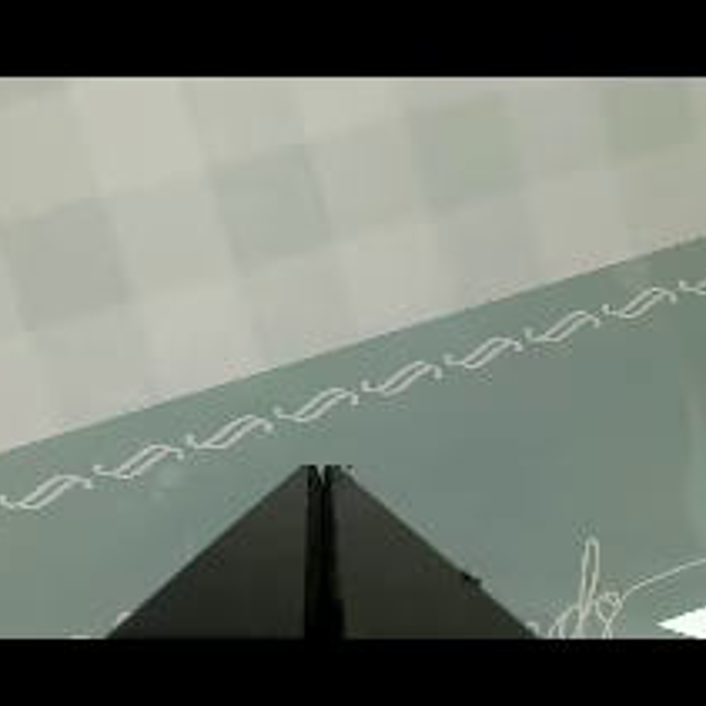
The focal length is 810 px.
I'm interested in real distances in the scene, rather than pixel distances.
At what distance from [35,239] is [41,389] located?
54mm

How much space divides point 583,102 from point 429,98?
63 mm

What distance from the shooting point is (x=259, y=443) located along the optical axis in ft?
0.998

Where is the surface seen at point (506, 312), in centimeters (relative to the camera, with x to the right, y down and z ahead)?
(6.1, -1.6, 32.2)

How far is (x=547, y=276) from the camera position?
325 mm

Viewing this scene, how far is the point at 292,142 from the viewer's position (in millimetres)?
301

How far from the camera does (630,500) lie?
33.6 centimetres

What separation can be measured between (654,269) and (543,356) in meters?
0.059

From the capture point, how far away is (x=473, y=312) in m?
0.319

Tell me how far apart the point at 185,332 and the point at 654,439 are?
197 millimetres

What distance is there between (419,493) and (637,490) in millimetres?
94

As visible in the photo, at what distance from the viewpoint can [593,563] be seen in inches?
13.15

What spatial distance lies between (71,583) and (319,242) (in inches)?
6.17

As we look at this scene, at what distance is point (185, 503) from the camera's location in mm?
299

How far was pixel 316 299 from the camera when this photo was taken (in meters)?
0.306

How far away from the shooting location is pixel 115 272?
0.953ft

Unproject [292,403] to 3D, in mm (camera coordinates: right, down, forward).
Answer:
(-23, 19, 306)

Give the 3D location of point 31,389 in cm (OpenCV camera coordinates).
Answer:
(-11.6, 1.3, 28.7)
